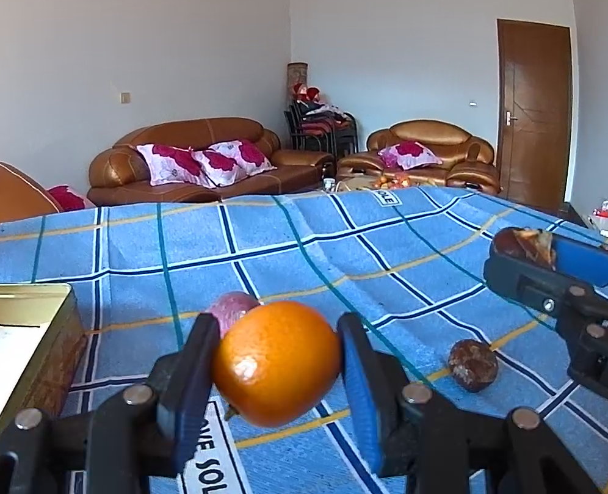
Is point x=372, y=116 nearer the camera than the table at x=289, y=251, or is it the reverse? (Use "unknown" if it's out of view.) the table at x=289, y=251
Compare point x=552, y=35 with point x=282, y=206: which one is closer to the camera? point x=282, y=206
